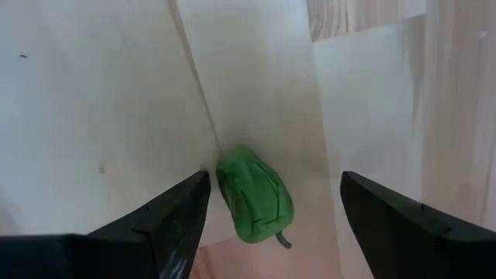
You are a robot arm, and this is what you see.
Longest side of the small green pepper — how long, in metres? A rough figure will do. Reply in plain English. Answer: The overall length of the small green pepper works out to 0.04 metres.
